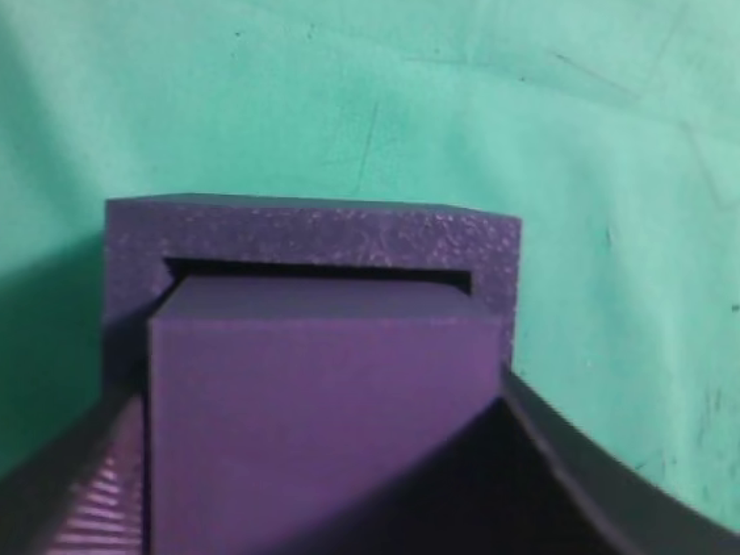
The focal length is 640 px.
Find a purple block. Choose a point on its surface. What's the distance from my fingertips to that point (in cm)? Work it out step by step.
Where the fingertips would meet: pixel (316, 361), depth: about 12.1 cm
Purple block: pixel (302, 391), depth: about 9.8 cm
Forward = object depth - fingertip depth = 9.8 - 12.1 = -2.3 cm
Right of the fingertips: about -0.2 cm
Down from the fingertips: about 0.0 cm
Total distance = sqrt(forward^2 + right^2 + down^2) = sqrt((-2.3)^2 + (-0.2)^2 + 0.0^2) = 2.3 cm
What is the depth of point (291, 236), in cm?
12.6
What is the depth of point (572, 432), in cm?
9.3
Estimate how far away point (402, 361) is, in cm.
9.9
